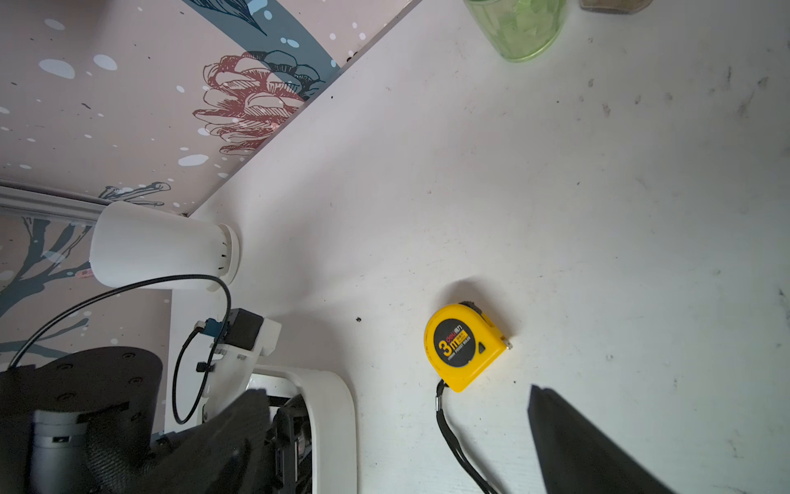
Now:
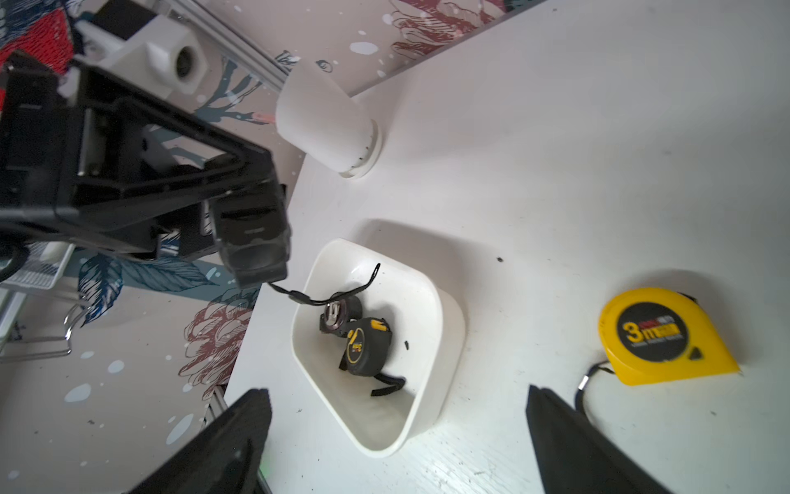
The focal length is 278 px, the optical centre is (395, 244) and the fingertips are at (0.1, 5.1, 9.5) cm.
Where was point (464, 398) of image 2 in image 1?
[372, 465]
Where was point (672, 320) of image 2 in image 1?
[461, 327]
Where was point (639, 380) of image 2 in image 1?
[462, 385]
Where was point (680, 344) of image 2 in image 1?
[471, 344]
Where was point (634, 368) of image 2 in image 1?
[456, 376]
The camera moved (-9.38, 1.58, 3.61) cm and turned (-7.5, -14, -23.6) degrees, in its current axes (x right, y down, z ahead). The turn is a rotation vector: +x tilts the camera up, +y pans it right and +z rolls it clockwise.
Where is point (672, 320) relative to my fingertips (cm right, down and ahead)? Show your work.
Same point in image 1: (461, 327)
Lens distortion: small
Without the rotation = (461, 327) rotated by (7.5, 14, 23.6) degrees = (498, 328)
Parallax in x = 498 - 672 = -174 px
Pixels from centre = 498 - 395 = 103 px
Depth = (focal length * move right - pixels from centre * move ahead) / parallax = (278 * (-9.38) - 103 * 3.61) / (-174) = (-2607.64 - 371.83) / (-174) = -2979.47 / (-174) = 17.1 cm
Right of the camera ~ 17.1 cm
Down from the camera ~ 4.4 cm
Offset = (right, down, depth) - fingertips = (17.1, 4.4, 17.1) - (0.1, 5.1, 9.5) = (17.0, -0.7, 7.6) cm
Between the fingers? no
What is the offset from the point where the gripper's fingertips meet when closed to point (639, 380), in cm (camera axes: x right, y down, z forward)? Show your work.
Same point in image 1: (462, 385)
Lens distortion: small
Without the rotation = (462, 385) rotated by (7.5, 14, 23.6) degrees = (473, 378)
Parallax in x = 473 - 639 = -166 px
Pixels from centre = 473 - 395 = 78 px
Depth = (focal length * move right - pixels from centre * move ahead) / parallax = (278 * (-9.38) - 78 * 3.61) / (-166) = (-2607.64 - 281.58) / (-166) = -2889.22 / (-166) = 17.4 cm
Right of the camera ~ 15.3 cm
Down from the camera ~ 8.0 cm
Offset = (right, down, depth) - fingertips = (15.3, 8.0, 17.4) - (0.1, 5.1, 9.5) = (15.2, 2.9, 7.9) cm
Between the fingers? no
